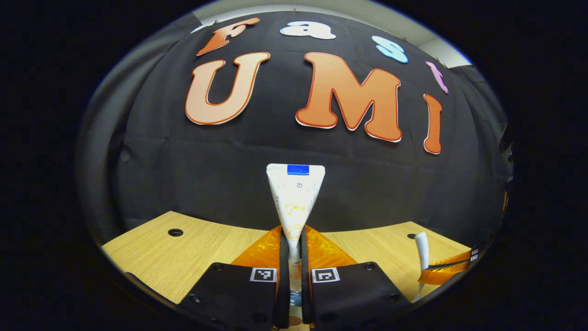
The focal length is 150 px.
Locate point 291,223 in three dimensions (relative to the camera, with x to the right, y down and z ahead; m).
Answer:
(-0.001, 0.051, 0.113)

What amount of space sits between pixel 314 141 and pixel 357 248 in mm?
448

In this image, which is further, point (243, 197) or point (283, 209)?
point (243, 197)

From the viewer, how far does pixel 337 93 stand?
40.4cm

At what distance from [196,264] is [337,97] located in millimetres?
702

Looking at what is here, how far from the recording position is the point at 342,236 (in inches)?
19.84

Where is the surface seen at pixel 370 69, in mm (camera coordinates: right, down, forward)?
(307, -451, 395)

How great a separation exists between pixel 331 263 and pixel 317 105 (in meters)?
0.45

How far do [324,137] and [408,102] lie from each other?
471mm

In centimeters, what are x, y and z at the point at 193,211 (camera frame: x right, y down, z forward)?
(-40.2, 19.5, 47.0)

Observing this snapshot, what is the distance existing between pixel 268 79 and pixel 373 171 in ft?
1.69

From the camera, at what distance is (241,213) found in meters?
0.48

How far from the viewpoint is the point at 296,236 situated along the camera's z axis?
0.356 ft

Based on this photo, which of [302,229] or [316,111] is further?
[316,111]

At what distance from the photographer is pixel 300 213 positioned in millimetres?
115

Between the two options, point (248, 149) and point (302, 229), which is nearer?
point (302, 229)

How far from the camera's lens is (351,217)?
51.1 centimetres

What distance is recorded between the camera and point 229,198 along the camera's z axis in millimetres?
469

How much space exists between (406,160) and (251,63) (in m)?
0.73

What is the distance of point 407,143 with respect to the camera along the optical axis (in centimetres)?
46.6

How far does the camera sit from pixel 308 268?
0.227ft
